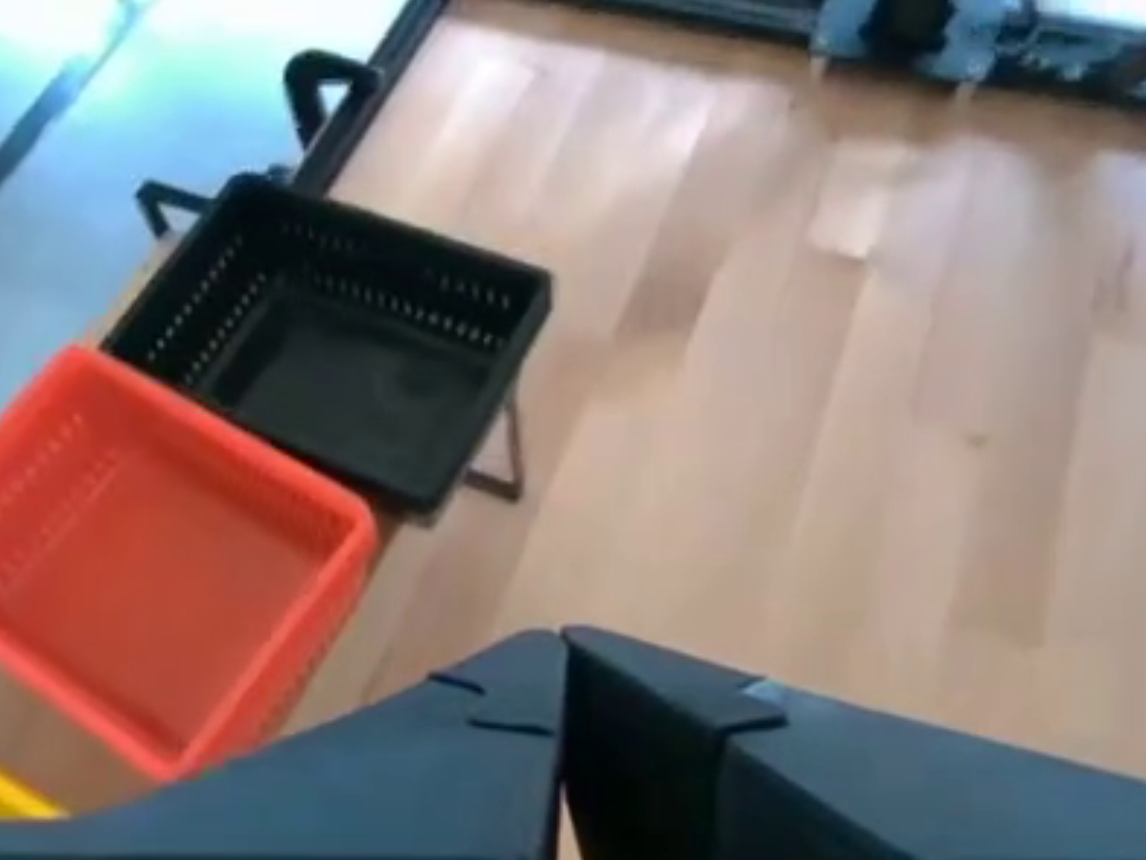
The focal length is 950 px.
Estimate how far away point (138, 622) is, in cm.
37.6
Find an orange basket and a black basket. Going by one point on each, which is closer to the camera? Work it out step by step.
Orange basket: pixel (123, 543), depth ≈ 39.2 cm
Black basket: pixel (336, 325), depth ≈ 43.5 cm
Comparison: 39.2 < 43.5
Closer to the camera: orange basket
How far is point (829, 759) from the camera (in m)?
0.063
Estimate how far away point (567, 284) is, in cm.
66.9
